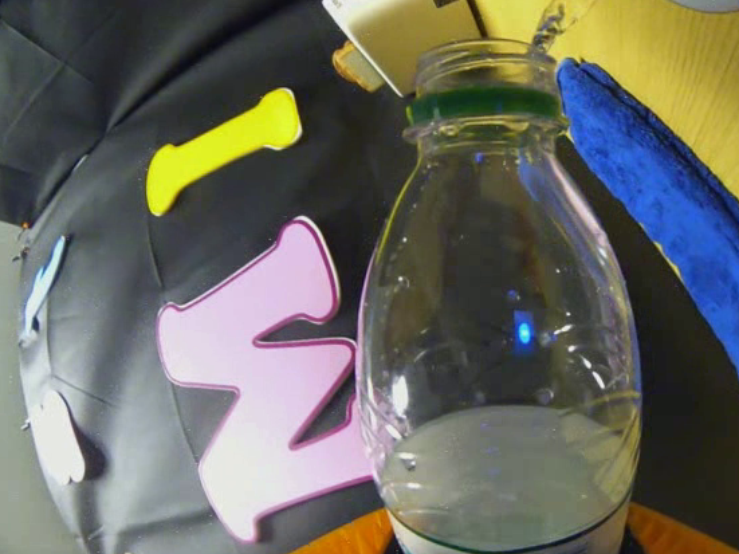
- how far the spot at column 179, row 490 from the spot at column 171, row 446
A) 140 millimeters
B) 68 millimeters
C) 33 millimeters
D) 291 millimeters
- B
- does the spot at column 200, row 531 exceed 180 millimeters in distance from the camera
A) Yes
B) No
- A
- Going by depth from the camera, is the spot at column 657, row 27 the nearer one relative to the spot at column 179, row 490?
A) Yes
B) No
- A
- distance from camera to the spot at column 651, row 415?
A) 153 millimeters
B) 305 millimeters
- B
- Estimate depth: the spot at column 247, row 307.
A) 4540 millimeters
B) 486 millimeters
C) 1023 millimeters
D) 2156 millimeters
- B
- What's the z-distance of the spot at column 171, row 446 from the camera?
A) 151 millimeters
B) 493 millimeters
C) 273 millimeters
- B
